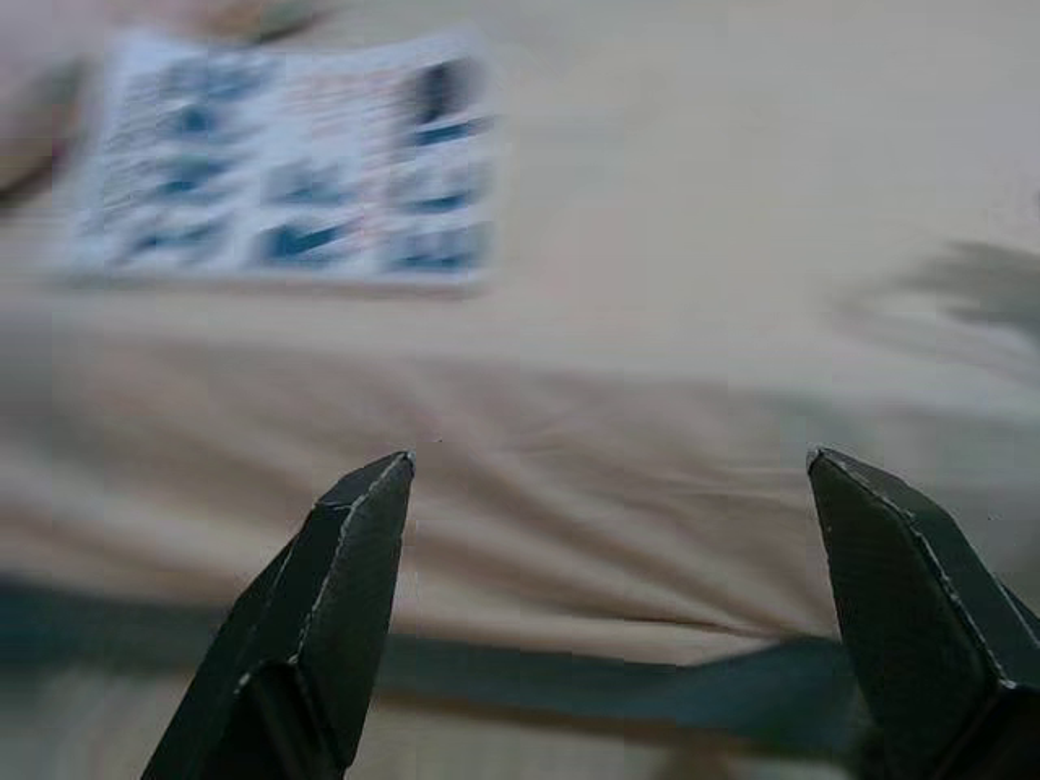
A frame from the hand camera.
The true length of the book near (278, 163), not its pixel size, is 22.0 cm.
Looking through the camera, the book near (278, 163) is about 31.6 cm away.
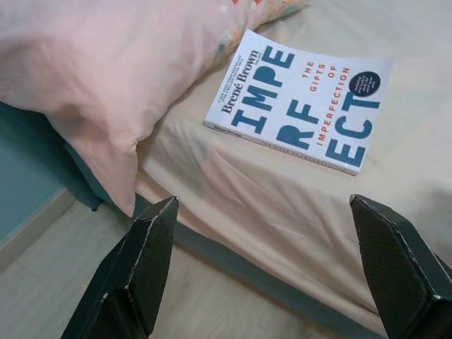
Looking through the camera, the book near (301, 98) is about 35.6 cm away.
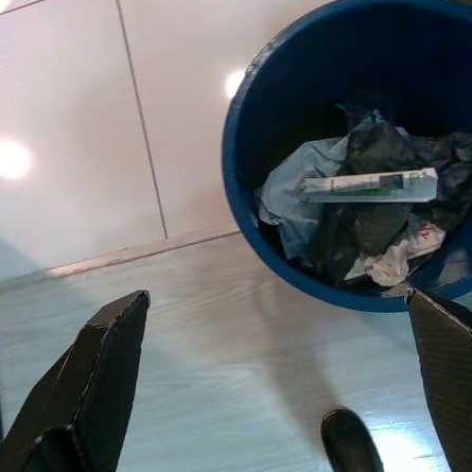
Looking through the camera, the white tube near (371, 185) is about 45.3 cm away.
